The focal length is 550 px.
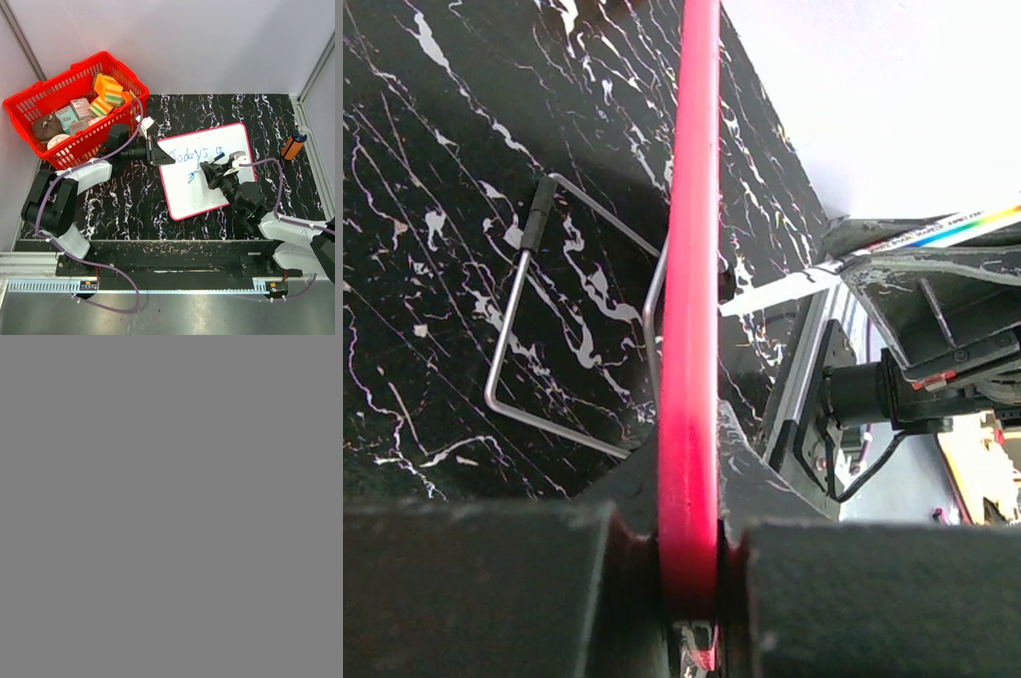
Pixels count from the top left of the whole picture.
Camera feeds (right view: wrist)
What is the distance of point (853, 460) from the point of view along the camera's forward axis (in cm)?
61.0

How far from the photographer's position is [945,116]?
63.3 cm

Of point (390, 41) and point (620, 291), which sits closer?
point (390, 41)

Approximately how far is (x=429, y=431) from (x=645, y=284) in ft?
0.606

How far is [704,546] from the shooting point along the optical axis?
60mm

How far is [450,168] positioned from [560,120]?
0.319 ft

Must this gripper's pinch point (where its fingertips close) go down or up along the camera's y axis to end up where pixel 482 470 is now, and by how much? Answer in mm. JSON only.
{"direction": "down", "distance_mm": 43}

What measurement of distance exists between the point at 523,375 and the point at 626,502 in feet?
0.746

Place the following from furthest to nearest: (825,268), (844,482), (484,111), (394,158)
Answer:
1. (844,482)
2. (484,111)
3. (394,158)
4. (825,268)

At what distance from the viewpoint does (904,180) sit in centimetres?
71.0

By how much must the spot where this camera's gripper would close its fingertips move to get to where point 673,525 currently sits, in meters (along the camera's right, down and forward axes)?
(-0.004, 0.000, -0.089)

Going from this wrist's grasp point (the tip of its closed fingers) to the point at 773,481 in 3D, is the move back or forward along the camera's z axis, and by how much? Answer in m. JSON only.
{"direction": "back", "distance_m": 0.058}

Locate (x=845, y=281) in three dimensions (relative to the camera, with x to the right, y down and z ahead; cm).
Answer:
(6.1, -2.1, 20.3)

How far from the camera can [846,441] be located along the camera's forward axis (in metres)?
0.597

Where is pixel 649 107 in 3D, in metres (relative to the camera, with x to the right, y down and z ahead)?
(-0.026, -0.183, 0.437)

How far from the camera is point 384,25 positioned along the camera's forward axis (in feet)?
0.898

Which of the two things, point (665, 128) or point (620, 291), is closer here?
point (620, 291)

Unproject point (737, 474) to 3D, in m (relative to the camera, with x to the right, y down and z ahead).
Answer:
(0.010, 0.023, 0.094)

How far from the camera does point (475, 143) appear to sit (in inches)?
11.89

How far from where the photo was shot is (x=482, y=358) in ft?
0.920

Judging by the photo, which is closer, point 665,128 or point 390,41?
point 390,41

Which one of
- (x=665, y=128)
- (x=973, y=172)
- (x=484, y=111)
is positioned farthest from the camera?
(x=973, y=172)

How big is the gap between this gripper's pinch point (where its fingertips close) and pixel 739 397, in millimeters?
316

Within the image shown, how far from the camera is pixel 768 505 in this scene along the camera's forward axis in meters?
0.080

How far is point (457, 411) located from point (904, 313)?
0.210m

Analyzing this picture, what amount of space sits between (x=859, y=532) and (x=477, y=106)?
1.090 ft
